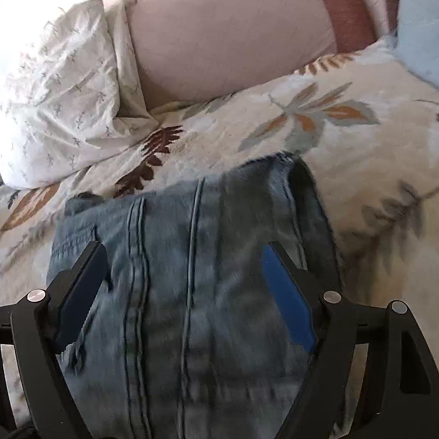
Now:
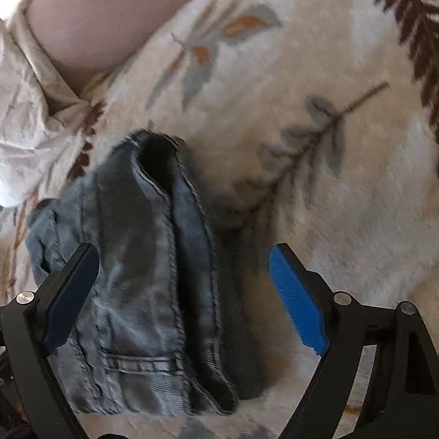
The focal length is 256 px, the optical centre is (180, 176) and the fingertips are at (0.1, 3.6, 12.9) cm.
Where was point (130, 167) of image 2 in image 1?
[266, 181]
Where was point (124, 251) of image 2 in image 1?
[245, 261]
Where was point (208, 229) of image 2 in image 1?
[339, 258]
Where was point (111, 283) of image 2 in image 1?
[225, 294]
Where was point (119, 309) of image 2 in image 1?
[236, 325]
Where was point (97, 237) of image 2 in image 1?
[214, 238]
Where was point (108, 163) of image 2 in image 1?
[238, 171]
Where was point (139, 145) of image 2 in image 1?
[291, 163]
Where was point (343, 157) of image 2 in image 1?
[423, 227]
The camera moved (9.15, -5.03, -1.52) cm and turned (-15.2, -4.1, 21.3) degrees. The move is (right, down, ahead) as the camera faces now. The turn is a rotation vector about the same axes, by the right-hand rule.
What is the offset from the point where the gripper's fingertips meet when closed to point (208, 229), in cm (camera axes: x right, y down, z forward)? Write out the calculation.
Same point in image 1: (339, 258)
Lens distortion: too large to triangulate
Depth ~ 13.5 cm
Right of the camera = (x - centre x) * depth / focal length = (208 - 180) * 13.5 / 256 = 1.5 cm
Down from the camera = (y - centre y) * depth / focal length = (229 - 176) * 13.5 / 256 = 2.8 cm
Offset = (right, down, depth) - fingertips = (1.5, 2.8, 13.5) - (0.1, 3.6, 12.9) = (1.4, -0.8, 0.6) cm
Between the fingers? maybe
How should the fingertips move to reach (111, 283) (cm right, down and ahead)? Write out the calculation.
Same point in image 1: (225, 294)
Lens distortion: too large to triangulate
Depth ~ 13.7 cm
Right of the camera ~ -4.1 cm
Down from the camera ~ 6.3 cm
Offset = (right, down, depth) - fingertips = (-4.1, 6.3, 13.7) - (0.1, 3.6, 12.9) = (-4.2, 2.7, 0.8) cm
Between the fingers? no
